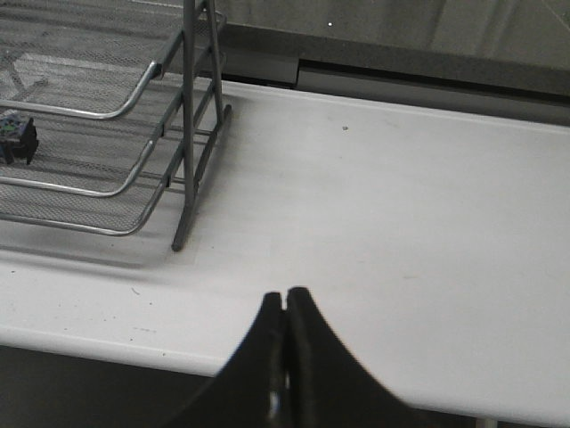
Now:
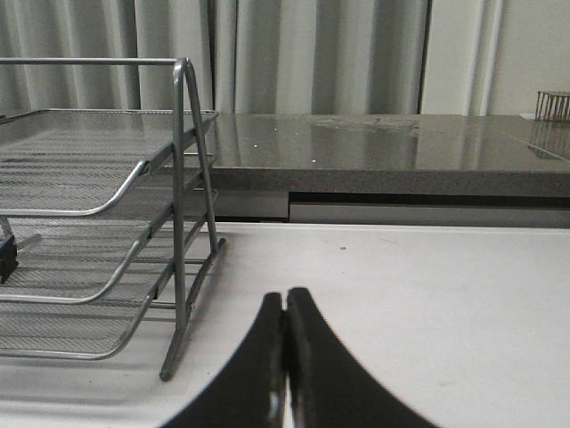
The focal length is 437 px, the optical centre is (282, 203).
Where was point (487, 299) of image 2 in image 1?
[467, 197]
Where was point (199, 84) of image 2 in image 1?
out of view
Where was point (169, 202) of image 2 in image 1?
[179, 93]
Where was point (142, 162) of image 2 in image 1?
[153, 64]
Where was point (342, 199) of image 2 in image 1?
[353, 70]
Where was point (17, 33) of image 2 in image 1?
out of view
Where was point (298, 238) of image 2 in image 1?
[303, 111]
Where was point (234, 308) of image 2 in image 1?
[237, 186]
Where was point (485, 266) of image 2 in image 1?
[476, 161]
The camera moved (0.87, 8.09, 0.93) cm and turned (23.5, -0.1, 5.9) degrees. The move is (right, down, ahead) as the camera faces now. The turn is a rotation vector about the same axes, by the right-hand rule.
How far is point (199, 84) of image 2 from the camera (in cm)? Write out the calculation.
In image 1: out of view, so can't triangulate
Estimated depth: about 122.2 cm
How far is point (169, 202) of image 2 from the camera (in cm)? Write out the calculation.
In image 1: (179, 93)
Lens distortion: small
With the camera's turn undone = (179, 93) rotated by (-23.5, 0.1, -5.9) degrees = (180, 286)
Shift in y = 286 - 202 = 84 px
Pixels from centre = 286 - 203 = 83 px
Depth = (focal length * move down - pixels from centre * move ahead) / shift = (437 * 8.09 - 83 * 0.93) / 84 = (3535.33 - 77.19) / 84 = 3458.14 / 84 = 41.2 cm
